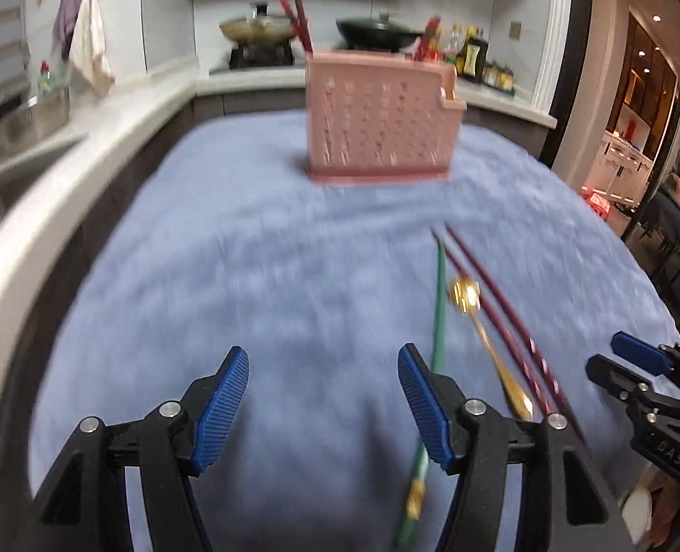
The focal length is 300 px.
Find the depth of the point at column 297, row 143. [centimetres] The depth is 41.3 centimetres.
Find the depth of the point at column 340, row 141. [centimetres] The depth is 29.3 centimetres.
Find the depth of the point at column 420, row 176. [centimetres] The depth is 34.4 centimetres.
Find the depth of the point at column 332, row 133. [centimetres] The depth is 28.5 centimetres.
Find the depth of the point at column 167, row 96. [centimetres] The depth is 50.1 centimetres.
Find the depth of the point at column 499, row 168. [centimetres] The depth is 39.9 centimetres.
